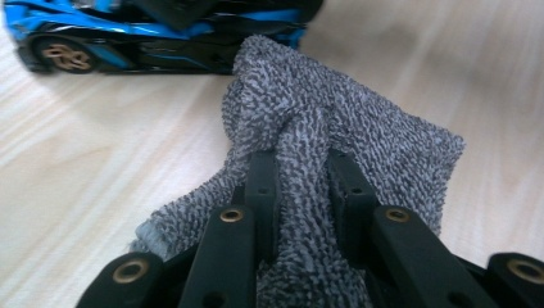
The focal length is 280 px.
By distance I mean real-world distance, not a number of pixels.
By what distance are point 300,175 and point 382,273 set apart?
0.035m

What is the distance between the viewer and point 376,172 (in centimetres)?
10.1

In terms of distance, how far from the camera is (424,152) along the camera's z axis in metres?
0.112

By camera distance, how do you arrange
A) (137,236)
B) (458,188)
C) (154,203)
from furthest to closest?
(458,188), (154,203), (137,236)

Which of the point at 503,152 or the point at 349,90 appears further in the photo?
the point at 503,152

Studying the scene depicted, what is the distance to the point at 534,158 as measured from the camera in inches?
5.89

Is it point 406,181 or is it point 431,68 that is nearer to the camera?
point 406,181

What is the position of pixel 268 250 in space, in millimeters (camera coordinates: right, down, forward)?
(-1, 25, 73)

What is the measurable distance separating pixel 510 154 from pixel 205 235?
16.8 centimetres

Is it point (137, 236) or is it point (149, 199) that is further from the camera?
point (149, 199)

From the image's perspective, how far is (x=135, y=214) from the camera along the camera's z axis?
0.113m

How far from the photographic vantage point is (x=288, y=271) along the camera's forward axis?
7.3 cm

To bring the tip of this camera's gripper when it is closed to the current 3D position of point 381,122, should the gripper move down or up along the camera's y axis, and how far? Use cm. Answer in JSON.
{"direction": "up", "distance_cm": 2.1}

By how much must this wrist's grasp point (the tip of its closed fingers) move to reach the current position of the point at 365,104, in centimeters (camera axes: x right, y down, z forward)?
(3.0, -2.9, 0.7)

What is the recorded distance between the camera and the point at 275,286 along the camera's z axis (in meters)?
0.072

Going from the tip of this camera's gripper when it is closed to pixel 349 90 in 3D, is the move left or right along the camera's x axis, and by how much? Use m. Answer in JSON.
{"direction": "right", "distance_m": 0.024}

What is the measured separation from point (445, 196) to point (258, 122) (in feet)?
0.332

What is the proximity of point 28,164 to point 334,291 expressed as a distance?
130 mm

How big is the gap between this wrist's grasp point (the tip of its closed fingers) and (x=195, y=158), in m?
0.046

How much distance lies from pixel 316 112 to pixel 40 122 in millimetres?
122

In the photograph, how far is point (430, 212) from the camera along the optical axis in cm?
10.0

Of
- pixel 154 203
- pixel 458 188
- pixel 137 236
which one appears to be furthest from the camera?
pixel 458 188

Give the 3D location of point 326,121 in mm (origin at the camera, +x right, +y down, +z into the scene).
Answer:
(20, -12, 102)

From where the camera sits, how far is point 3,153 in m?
0.116

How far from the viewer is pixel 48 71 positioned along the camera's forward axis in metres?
0.134

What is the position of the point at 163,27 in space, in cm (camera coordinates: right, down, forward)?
(-4.9, -5.7, 12.6)

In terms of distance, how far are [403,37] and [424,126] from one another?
0.085 m
